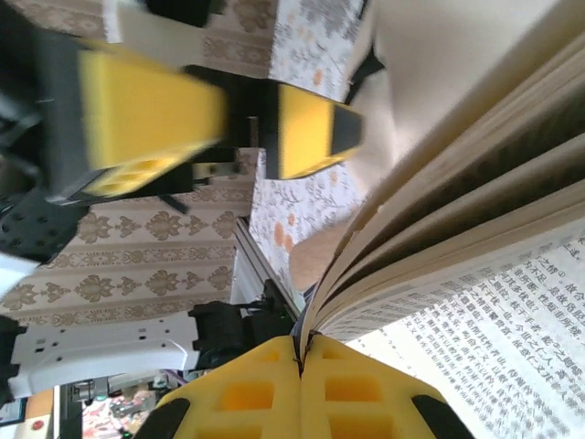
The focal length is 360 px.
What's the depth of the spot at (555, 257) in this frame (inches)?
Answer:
8.1
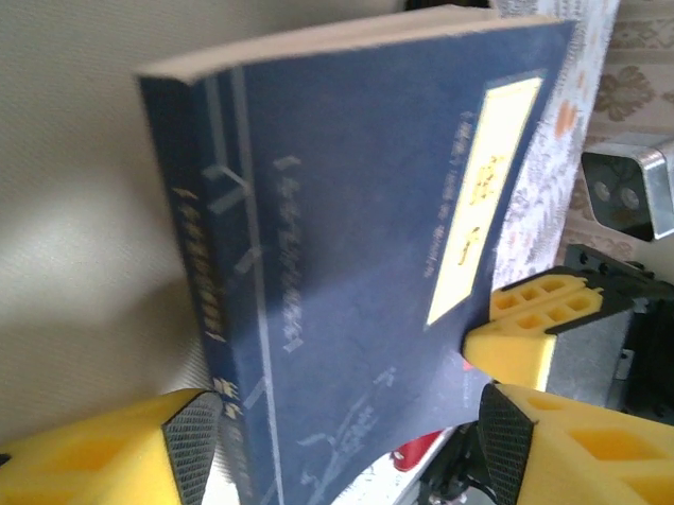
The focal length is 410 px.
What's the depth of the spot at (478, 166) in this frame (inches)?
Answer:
5.0
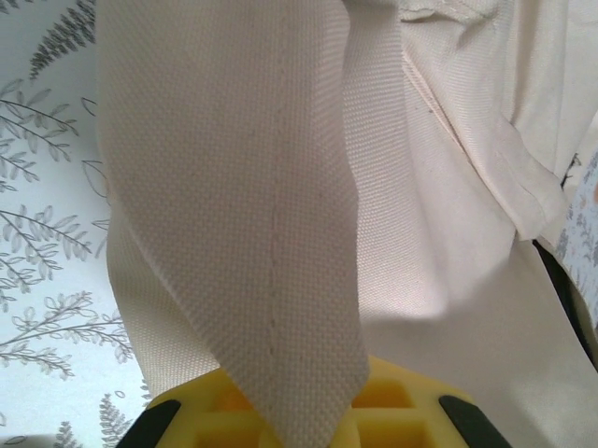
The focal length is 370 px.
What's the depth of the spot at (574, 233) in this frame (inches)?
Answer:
18.4
